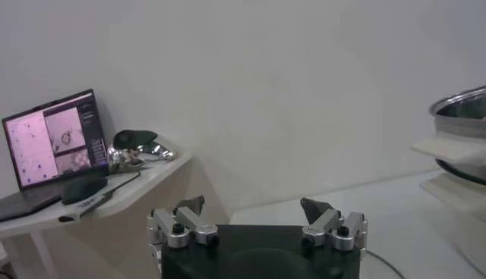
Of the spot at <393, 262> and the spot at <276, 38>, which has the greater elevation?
The spot at <276, 38>.
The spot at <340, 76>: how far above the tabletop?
About 291 millimeters.
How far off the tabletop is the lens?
About 320 millimeters.
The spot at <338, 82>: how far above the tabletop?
About 278 millimeters.
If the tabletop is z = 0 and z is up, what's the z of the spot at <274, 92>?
About 300 millimeters.
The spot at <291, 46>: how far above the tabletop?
About 399 millimeters.
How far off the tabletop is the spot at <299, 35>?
About 420 millimeters.
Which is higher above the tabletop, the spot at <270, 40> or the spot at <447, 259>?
The spot at <270, 40>.
